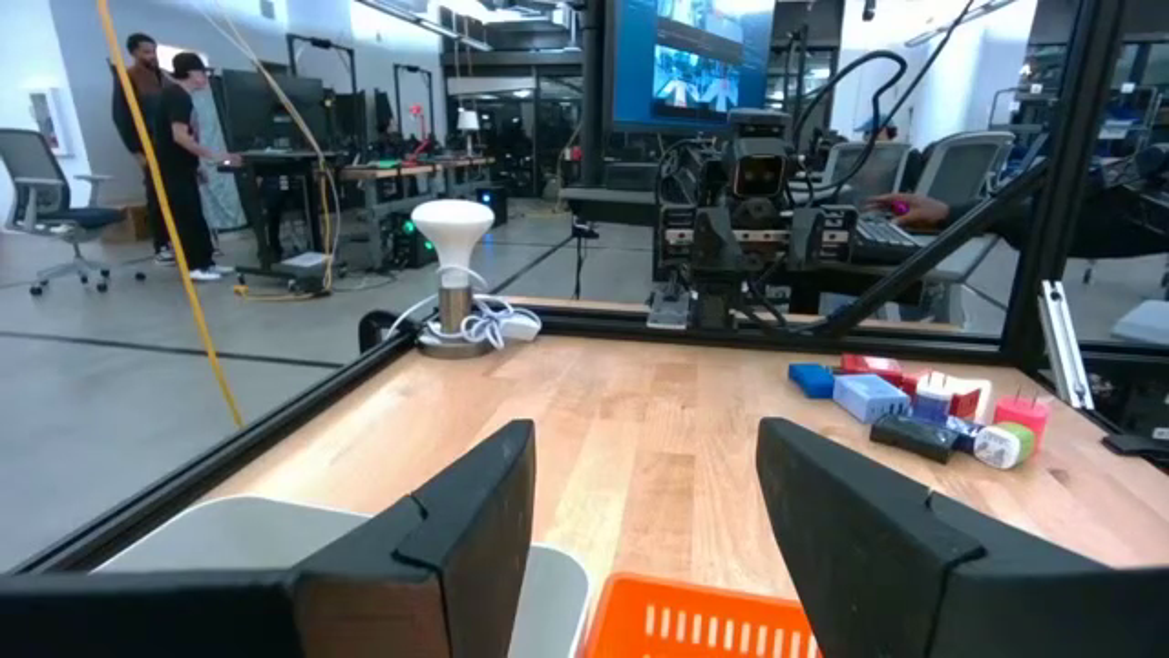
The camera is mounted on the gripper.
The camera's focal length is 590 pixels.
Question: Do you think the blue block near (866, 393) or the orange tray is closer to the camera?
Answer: the orange tray

